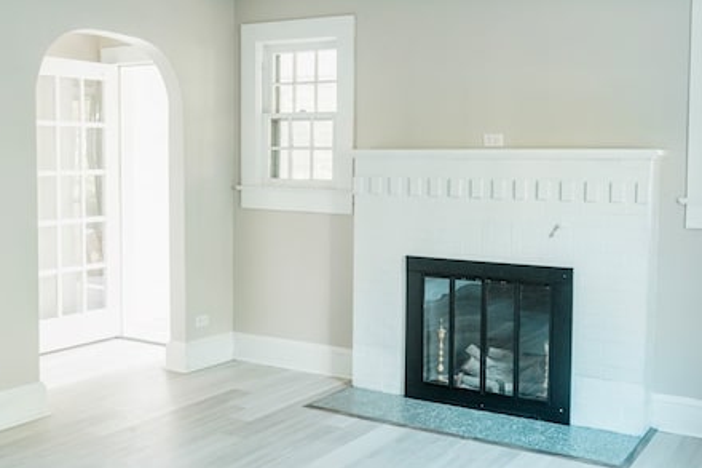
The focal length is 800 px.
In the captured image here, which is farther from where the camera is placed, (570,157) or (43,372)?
(43,372)

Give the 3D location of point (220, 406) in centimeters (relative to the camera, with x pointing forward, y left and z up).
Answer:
(487, 78, -103)

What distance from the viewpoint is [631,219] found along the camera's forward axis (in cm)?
429

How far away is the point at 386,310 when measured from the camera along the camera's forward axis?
16.9ft

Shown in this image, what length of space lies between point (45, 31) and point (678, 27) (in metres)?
3.54

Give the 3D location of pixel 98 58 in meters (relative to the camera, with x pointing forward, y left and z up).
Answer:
(6.53, 2.05, 1.42)

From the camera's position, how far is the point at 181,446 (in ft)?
13.8

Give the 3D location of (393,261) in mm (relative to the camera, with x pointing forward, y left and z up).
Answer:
(5109, -271, -172)

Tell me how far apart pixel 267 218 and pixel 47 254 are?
1.71 m

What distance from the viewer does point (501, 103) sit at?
4.84 meters

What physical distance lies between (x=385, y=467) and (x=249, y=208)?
102 inches

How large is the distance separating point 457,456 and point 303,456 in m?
0.77

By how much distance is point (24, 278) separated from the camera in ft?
15.1

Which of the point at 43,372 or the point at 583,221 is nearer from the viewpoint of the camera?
the point at 583,221

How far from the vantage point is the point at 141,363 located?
19.2ft

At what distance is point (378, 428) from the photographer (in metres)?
4.47

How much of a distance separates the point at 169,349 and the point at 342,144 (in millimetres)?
1888

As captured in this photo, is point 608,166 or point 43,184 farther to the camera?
point 43,184

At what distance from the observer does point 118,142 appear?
655 centimetres

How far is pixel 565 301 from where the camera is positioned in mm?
4464

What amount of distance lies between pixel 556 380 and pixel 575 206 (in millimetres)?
988
